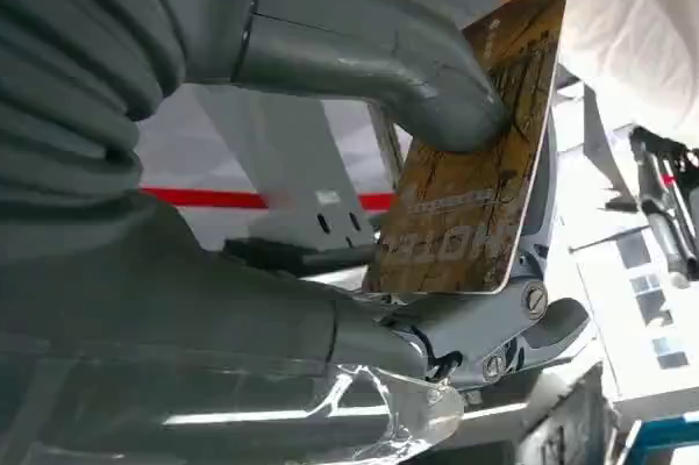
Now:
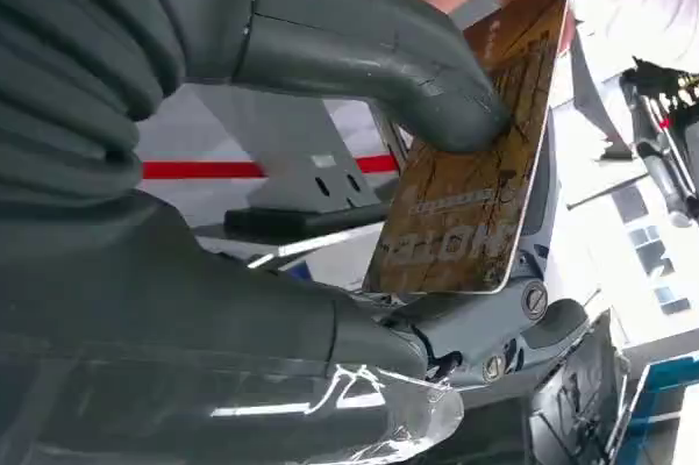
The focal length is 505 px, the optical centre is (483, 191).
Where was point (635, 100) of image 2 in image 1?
[643, 157]
